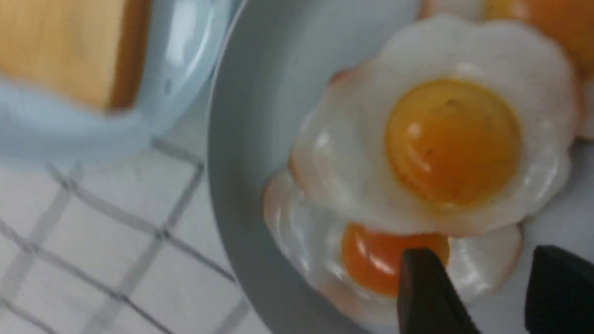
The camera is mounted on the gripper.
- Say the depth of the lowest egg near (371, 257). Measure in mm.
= 160
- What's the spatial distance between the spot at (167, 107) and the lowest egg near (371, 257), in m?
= 0.11
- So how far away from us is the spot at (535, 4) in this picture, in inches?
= 6
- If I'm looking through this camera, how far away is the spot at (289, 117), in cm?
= 18
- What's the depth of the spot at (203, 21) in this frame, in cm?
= 19
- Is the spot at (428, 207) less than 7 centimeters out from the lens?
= no
